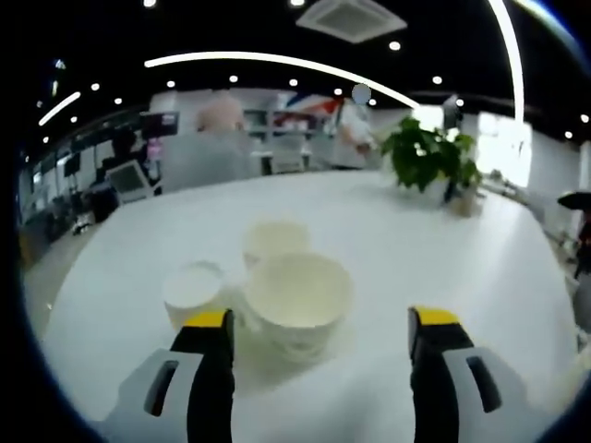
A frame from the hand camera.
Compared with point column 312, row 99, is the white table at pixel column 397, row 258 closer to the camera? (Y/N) Y
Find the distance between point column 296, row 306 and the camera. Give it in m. About 0.118 m from the camera.
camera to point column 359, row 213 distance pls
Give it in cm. Close to 50.9 cm.
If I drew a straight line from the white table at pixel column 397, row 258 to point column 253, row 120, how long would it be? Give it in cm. roughly 512.7 cm
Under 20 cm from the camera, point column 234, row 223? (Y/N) N
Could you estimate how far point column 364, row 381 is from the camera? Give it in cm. I'd say 12.9 cm.
